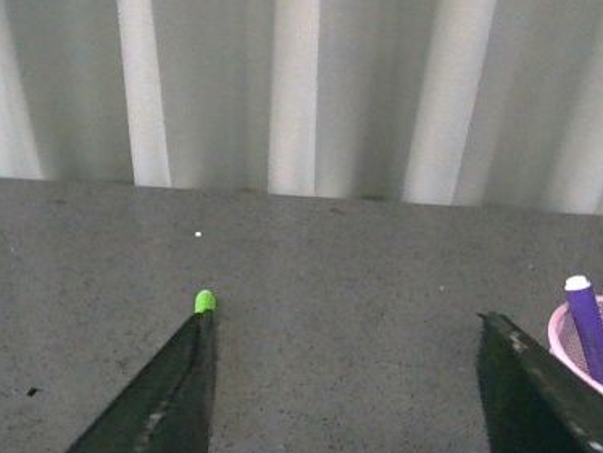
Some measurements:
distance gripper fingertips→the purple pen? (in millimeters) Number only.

326

